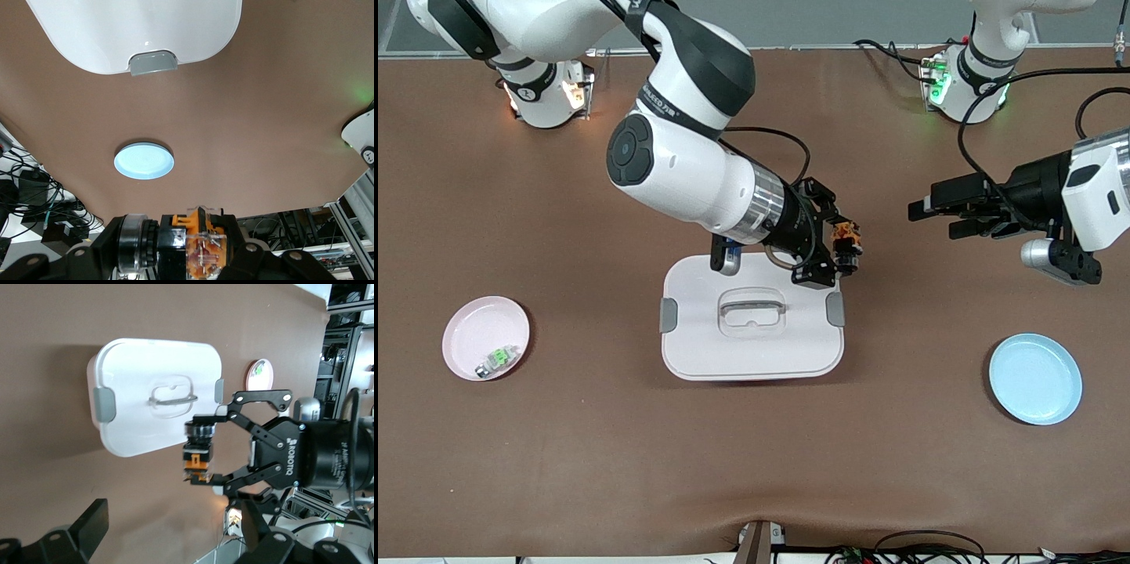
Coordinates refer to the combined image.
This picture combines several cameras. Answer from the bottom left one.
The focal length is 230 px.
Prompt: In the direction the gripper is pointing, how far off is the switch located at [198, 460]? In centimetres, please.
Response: 7.2 centimetres.

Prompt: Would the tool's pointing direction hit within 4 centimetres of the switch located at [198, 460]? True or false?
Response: True.

